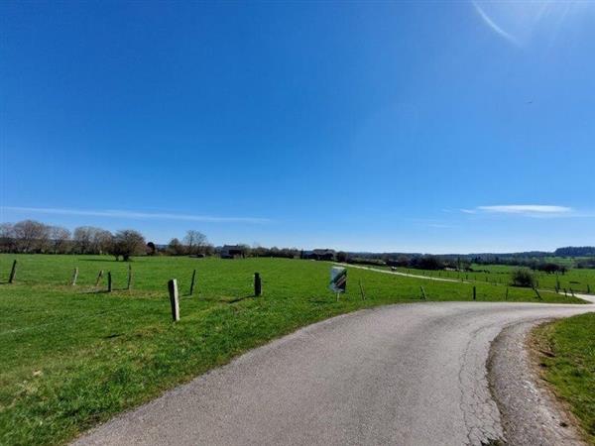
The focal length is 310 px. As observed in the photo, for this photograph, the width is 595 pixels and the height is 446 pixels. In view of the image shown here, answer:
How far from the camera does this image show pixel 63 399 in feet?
15.9

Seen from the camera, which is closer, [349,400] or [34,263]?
[349,400]

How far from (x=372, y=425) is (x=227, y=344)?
4.43m

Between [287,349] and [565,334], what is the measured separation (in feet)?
37.0

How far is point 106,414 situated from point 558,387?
336 inches

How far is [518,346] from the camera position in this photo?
374 inches

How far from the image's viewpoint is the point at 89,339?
8.99 m

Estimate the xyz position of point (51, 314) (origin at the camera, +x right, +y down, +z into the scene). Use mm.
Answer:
(-10202, 3797, 12641)

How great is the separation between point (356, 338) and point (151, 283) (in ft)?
70.1

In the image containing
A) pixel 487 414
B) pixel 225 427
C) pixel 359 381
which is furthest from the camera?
pixel 359 381

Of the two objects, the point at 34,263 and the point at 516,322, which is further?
the point at 34,263

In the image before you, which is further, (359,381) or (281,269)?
(281,269)

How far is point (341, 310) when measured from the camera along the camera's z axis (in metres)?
13.0

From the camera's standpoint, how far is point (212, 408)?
15.4 ft

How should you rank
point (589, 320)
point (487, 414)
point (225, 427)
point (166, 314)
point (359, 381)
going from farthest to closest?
point (589, 320) → point (166, 314) → point (359, 381) → point (487, 414) → point (225, 427)

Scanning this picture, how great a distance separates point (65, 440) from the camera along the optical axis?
3779mm

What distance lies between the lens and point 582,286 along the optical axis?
204 feet

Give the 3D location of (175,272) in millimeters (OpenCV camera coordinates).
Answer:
(-16194, 6491, 40375)

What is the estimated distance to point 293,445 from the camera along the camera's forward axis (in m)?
3.81

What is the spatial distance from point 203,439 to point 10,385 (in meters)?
4.49

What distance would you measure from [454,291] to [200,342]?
27840mm

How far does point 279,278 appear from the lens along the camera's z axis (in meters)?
36.5

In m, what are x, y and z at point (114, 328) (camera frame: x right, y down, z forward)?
(-6.14, 3.54, 10.24)
